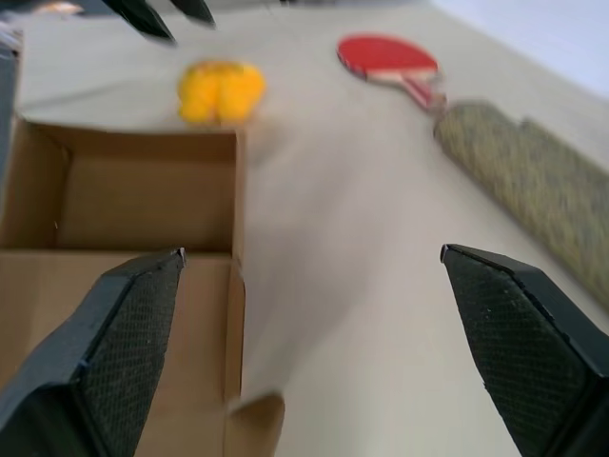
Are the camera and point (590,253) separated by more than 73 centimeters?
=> no
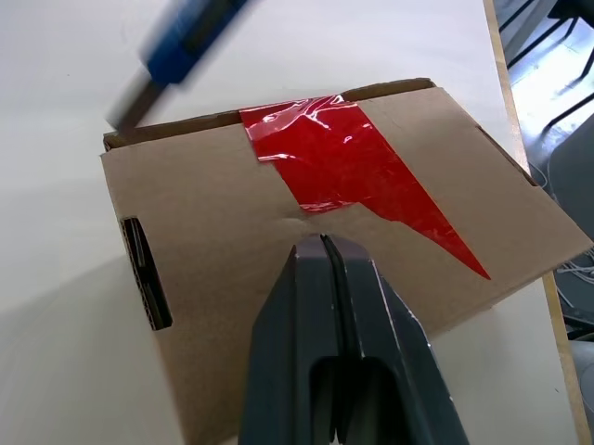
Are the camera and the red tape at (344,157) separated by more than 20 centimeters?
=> no
